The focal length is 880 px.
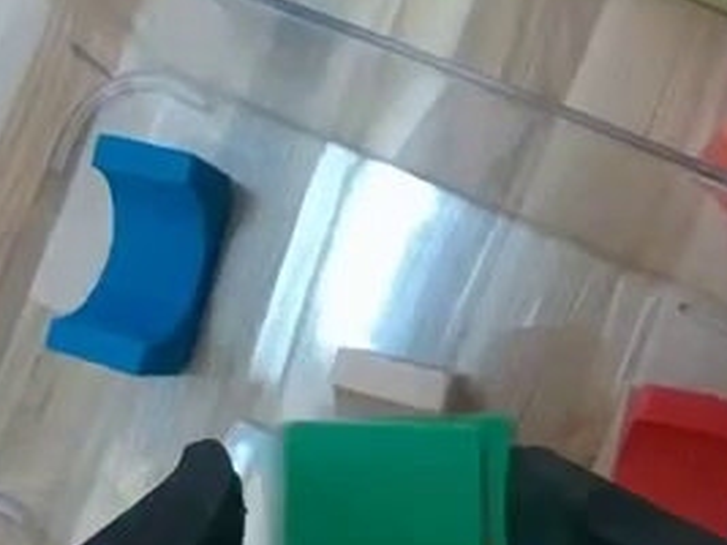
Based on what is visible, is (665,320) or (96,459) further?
(96,459)

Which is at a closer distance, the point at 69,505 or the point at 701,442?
the point at 701,442

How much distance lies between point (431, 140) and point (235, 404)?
0.312 feet

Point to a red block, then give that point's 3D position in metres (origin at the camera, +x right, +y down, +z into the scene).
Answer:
(695,453), at (0.076, 0.042, 0.207)

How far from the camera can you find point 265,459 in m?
0.25

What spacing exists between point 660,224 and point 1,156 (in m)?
0.20

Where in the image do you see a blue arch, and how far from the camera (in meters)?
(140, 249), 0.245 meters

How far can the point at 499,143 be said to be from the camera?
252 millimetres

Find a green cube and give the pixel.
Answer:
[396, 519]

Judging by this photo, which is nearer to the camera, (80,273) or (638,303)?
(638,303)

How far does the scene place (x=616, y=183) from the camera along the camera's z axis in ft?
0.81

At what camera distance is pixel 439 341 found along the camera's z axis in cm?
24.9

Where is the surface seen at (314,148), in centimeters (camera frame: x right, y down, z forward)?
(-1.5, -3.6, 26.1)

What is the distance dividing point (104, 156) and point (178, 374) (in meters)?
0.07

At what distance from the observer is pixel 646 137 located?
24.5 cm

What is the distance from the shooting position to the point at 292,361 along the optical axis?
256mm

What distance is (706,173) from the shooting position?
0.24 m

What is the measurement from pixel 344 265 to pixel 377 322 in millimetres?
19

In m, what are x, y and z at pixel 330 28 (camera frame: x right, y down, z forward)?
(-0.010, -0.071, 0.264)

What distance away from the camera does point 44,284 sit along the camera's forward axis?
0.895 feet
